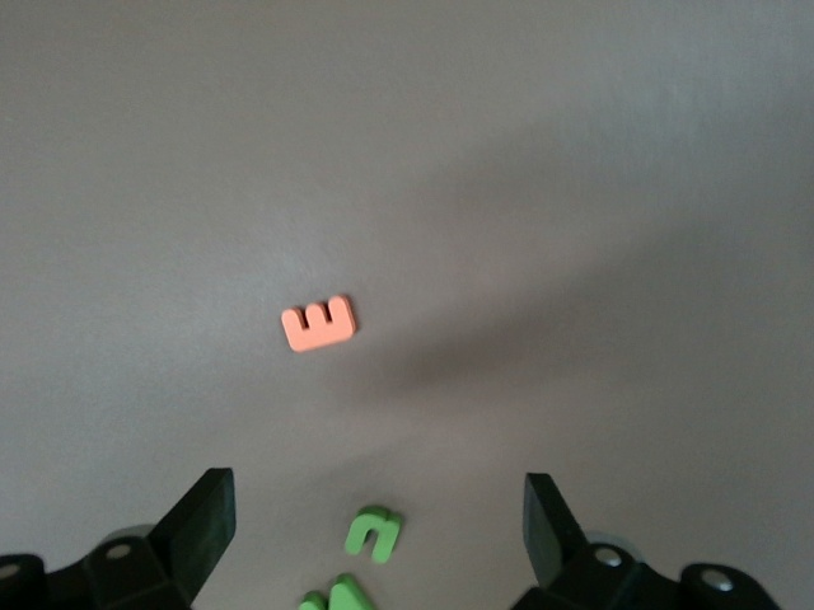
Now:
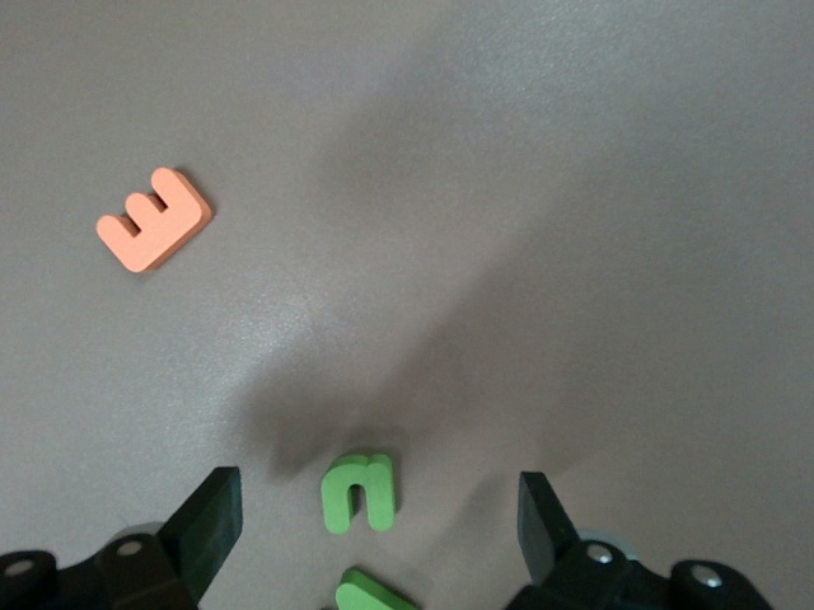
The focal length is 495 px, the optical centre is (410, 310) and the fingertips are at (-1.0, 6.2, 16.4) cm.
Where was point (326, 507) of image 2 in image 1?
[349, 536]
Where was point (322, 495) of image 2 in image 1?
[350, 528]
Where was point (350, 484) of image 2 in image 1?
[370, 528]
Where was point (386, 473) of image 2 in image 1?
[395, 529]
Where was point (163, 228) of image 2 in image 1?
[323, 331]
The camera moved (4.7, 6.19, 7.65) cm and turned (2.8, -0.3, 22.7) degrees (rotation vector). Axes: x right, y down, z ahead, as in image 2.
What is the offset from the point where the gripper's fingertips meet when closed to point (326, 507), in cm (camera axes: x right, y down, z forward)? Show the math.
Same point in image 1: (349, 536)
Lens distortion: small
Without the rotation = (349, 536) rotated by (-2.8, 0.3, -22.7) degrees = (449, 571)
Shift in x = 449 − 326 = 123 px
Pixels from centre = 449 − 410 = 39 px
Depth = (focal length × move right − pixels from centre × move ahead) / shift = (495 × 4.7 − 39 × 7.65) / 123 = (2326.5 − 298.35) / 123 = 2028.15 / 123 = 16.5 cm
Right of the camera = (x − centre x) × depth / focal length = (326 − 410) × 16.5 / 495 = -2.8 cm
Down from the camera = (y − centre y) × depth / focal length = (507 − 310) × 16.5 / 495 = 6.6 cm
Offset = (right, down, depth) − fingertips = (-2.8, 6.6, 16.5) − (-1.0, 6.2, 16.4) = (-1.8, 0.4, 0.1) cm
Would closing now pinch that exact spot? yes
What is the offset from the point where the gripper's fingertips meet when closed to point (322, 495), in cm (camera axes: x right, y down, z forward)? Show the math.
Same point in image 1: (350, 528)
Lens distortion: small
Without the rotation = (350, 528) rotated by (-2.8, 0.3, -22.7) degrees = (447, 563)
Shift in x = 447 − 322 = 125 px
Pixels from centre = 447 − 410 = 37 px
Depth = (focal length × move right − pixels from centre × move ahead) / shift = (495 × 4.7 − 37 × 7.65) / 125 = (2326.5 − 283.05) / 125 = 2043.45 / 125 = 16.3 cm
Right of the camera = (x − centre x) × depth / focal length = (322 − 410) × 16.3 / 495 = -2.9 cm
Down from the camera = (y − centre y) × depth / focal length = (495 − 310) × 16.3 / 495 = 6.1 cm
Offset = (right, down, depth) − fingertips = (-2.9, 6.1, 16.3) − (-1.0, 6.2, 16.4) = (-1.9, -0.1, -0.1) cm
Would closing now pinch that exact spot? yes
